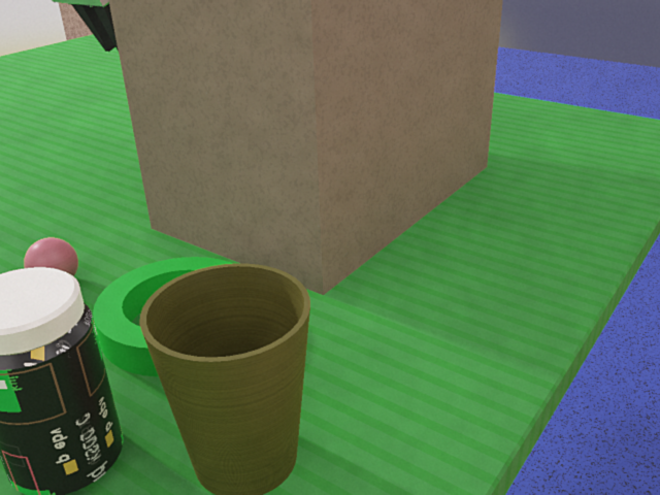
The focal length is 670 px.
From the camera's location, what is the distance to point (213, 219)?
56.3cm

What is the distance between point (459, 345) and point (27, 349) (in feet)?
0.903

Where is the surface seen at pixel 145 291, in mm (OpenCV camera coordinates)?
(-139, 33, 507)

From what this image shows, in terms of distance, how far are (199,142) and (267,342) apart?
0.218 m

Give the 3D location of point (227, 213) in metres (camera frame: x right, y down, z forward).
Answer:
(-0.084, -0.027, 0.549)

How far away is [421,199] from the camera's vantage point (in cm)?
61.6

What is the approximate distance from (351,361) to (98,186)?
39.5cm

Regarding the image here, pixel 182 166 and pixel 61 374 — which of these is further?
pixel 182 166

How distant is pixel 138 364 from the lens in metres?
0.442

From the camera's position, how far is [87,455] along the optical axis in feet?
1.157

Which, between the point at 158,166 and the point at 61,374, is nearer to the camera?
the point at 61,374

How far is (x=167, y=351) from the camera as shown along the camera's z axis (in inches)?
11.85

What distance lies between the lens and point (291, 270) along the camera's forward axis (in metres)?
0.532

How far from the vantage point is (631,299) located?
82.66 inches

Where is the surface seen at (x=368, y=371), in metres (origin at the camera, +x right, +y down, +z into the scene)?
(0.026, 0.082, 0.442)

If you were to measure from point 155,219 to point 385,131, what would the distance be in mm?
231

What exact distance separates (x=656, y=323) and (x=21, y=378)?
6.640 feet

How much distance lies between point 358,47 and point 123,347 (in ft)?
0.846

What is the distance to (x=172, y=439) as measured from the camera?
39.5 cm

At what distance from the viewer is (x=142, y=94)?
0.549m
